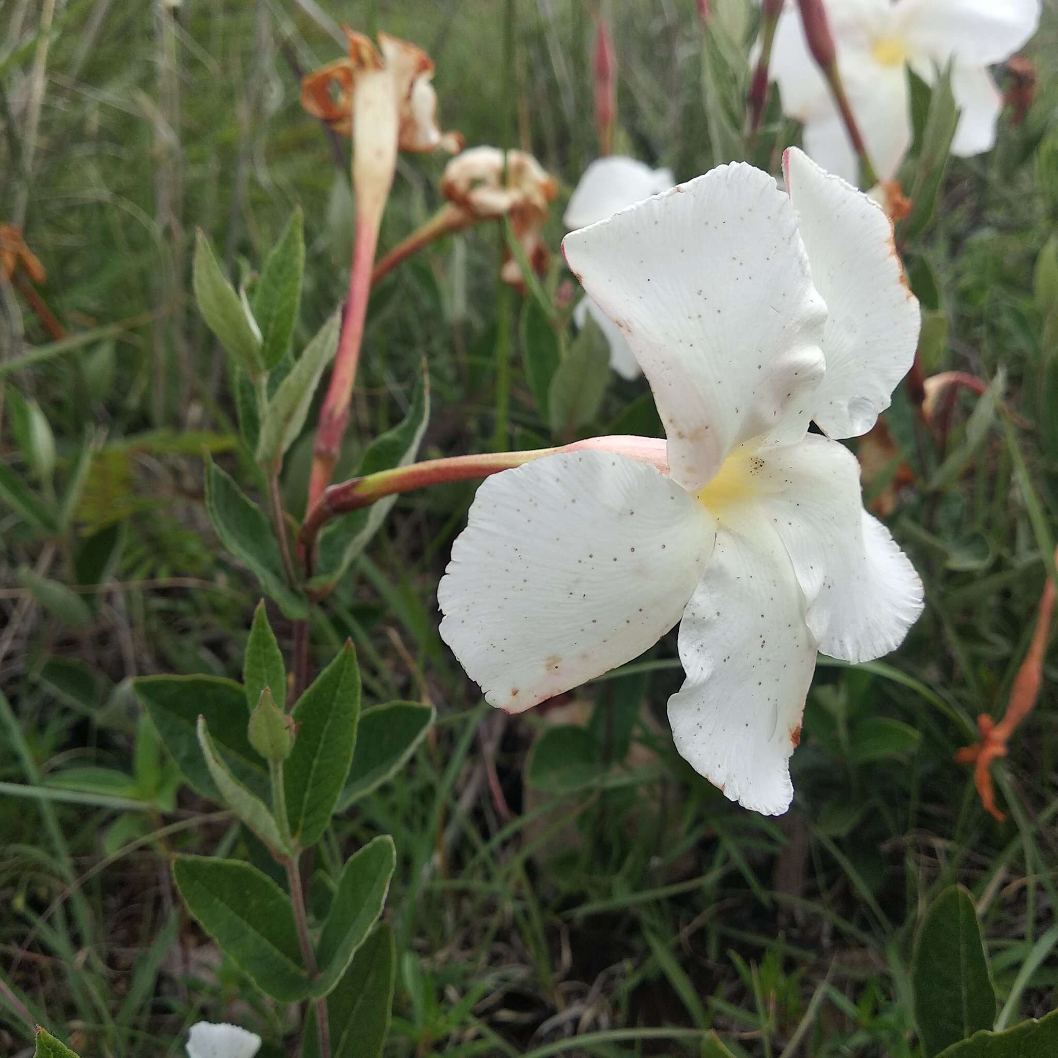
(1) What's the actual width across the white petal located at x=712, y=310? Tell me briefly.
Solution: Probably around 0.037 meters.
(2) which is nearer, the green leaf located at x=372, y=517 or the five-petaled white flower located at x=724, y=483
Tell me briefly.
Solution: The closer one is the five-petaled white flower.
(3) Before I do anything, I need to know how wide the flower bud located at x=271, y=729 is. Tell me briefly.
Solution: My estimate is 0.007 meters.
(4) What length does the flower bud located at x=271, y=729 have? Tell me briefly.
Solution: Roughly 0.012 meters at its longest.
(5) If you measured from the camera, would the leaf pair located at x=273, y=921 or the white petal located at x=712, y=310 be closer? Tell me briefly.
Solution: It looks like the white petal is nearer.
(6) Could you work out the distance between the green leaf located at x=372, y=517 and the white petal located at x=712, y=310? Tell me briefly.
Solution: About 0.084 meters.
